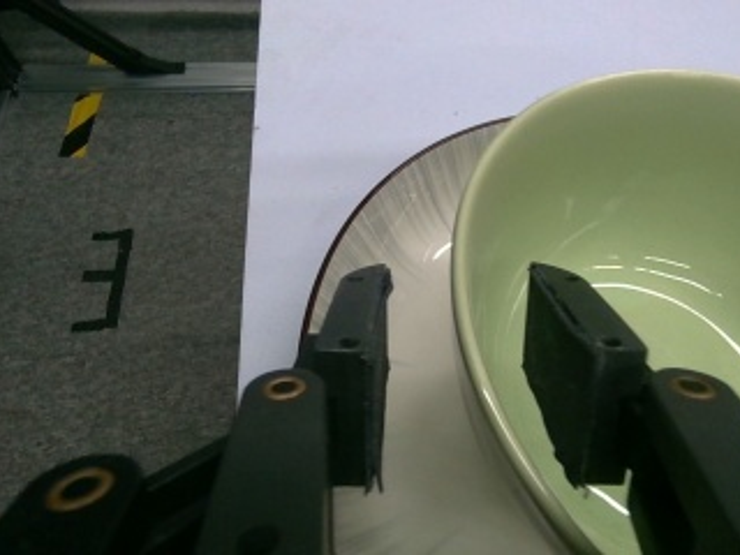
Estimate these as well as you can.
Relative to the bowl at (701, 232), the spot at (8, 442) is further back by 61.9 cm.
Comparing how far the plate at (403, 232) and the spot at (544, 165) are from the camera, the nearer is the spot at (544, 165).
From the viewpoint of this photo, the spot at (216, 121) is 108.0 cm away.
